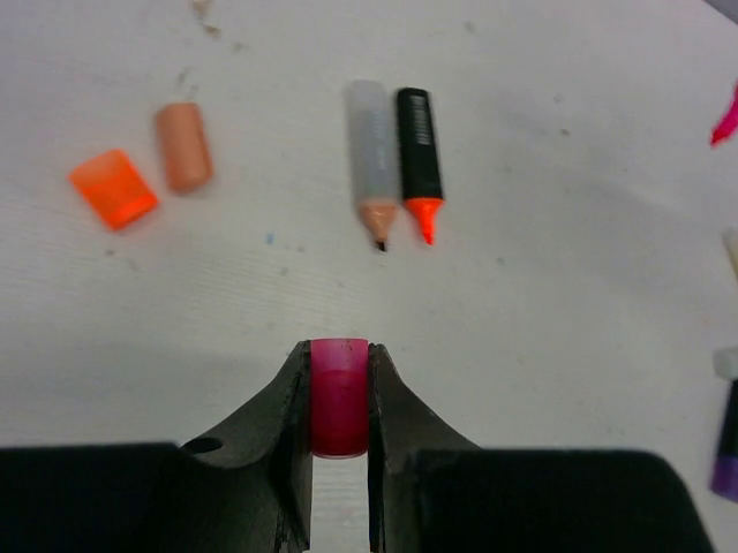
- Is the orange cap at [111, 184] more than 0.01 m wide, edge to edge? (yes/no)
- Yes
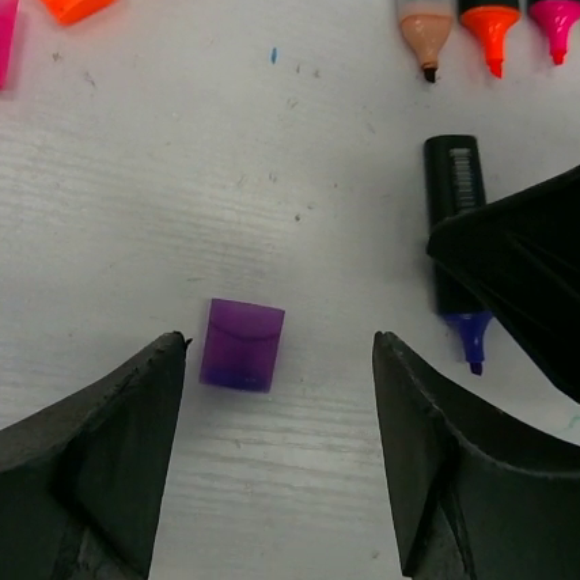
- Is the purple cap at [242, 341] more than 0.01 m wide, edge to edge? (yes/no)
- Yes
